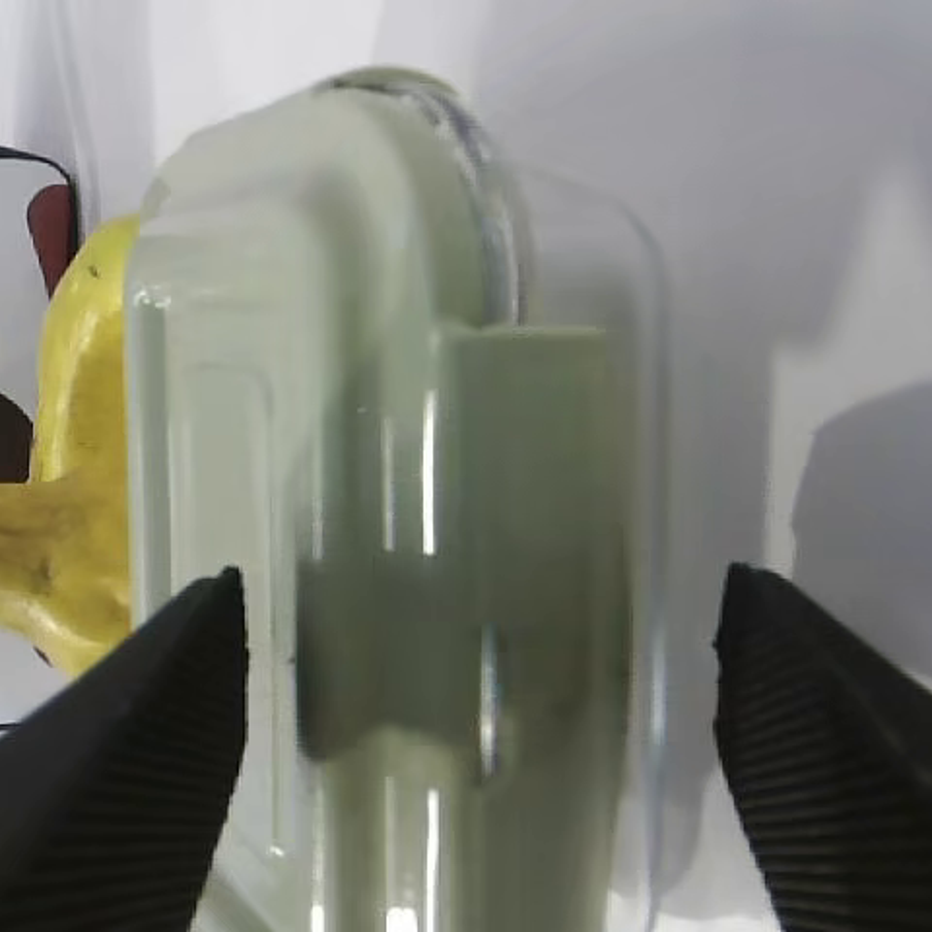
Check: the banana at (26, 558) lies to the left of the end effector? yes
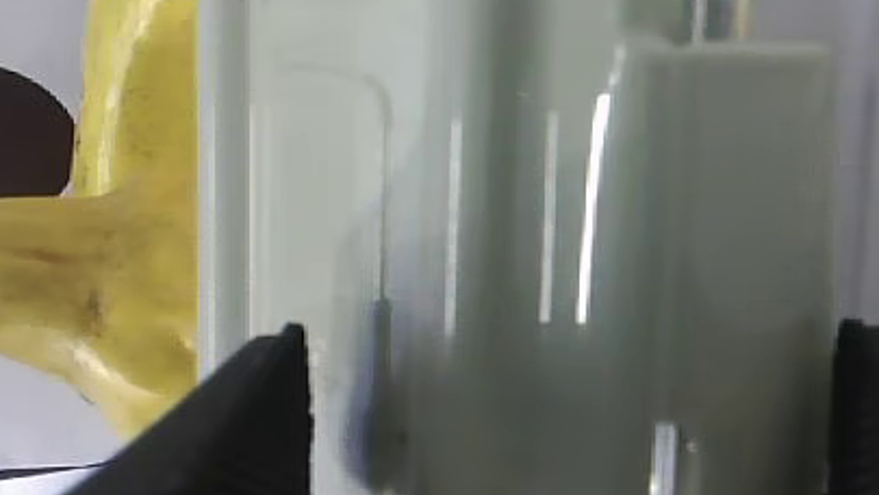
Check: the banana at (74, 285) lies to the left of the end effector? yes
